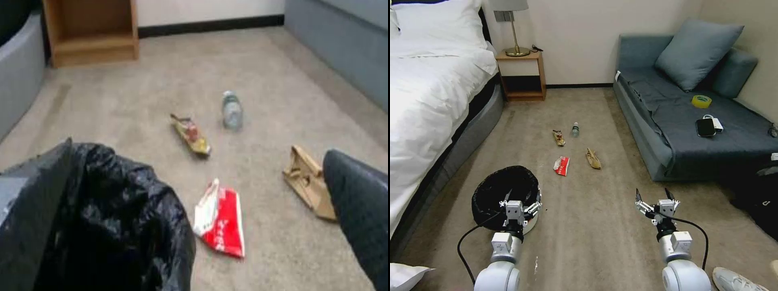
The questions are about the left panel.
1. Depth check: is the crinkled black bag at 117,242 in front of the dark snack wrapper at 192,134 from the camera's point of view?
Yes
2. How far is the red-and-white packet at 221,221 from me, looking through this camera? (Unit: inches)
27.1
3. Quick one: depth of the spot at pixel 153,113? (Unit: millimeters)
1119
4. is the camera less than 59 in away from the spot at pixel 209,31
No
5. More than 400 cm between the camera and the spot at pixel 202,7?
No
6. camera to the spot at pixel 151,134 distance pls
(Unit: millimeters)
1012
